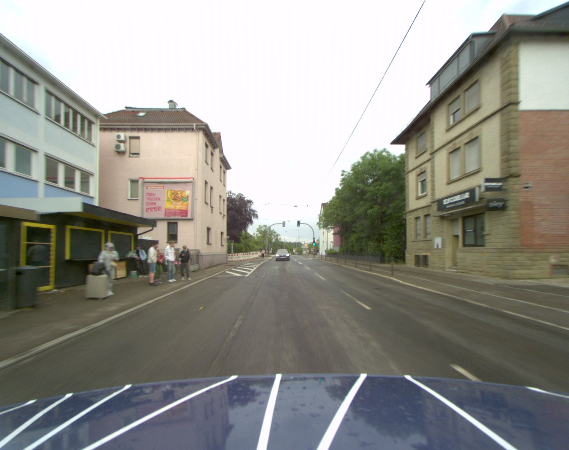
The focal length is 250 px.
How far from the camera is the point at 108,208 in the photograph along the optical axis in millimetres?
18274

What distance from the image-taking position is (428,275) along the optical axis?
46.7ft

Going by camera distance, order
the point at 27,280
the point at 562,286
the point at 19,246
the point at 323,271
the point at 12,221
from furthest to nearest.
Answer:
the point at 323,271, the point at 562,286, the point at 19,246, the point at 27,280, the point at 12,221

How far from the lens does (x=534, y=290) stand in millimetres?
8995

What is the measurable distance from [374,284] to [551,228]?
8086 millimetres

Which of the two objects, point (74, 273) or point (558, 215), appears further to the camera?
point (558, 215)

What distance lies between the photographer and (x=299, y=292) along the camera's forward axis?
8.97 meters

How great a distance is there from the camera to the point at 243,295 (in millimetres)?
8779

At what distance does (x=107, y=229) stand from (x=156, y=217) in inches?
287

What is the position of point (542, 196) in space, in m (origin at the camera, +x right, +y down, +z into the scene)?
(11.26, -1.16, 11.41)

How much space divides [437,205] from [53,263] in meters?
19.7

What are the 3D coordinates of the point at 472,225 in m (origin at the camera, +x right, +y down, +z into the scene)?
(10.43, 0.12, 14.28)

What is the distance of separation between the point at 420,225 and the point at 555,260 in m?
8.87

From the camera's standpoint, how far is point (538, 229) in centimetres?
1128

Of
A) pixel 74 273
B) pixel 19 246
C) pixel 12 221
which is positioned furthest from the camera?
pixel 74 273

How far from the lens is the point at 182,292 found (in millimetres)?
9466

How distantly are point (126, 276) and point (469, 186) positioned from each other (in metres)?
18.4

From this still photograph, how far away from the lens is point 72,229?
9208 millimetres

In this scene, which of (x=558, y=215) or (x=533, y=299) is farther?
(x=558, y=215)

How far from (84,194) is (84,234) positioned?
23.9 ft

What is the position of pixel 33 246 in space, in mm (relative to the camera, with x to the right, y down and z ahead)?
(-8572, 758, 8309)

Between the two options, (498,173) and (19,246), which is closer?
(19,246)

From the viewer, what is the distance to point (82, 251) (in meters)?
9.66
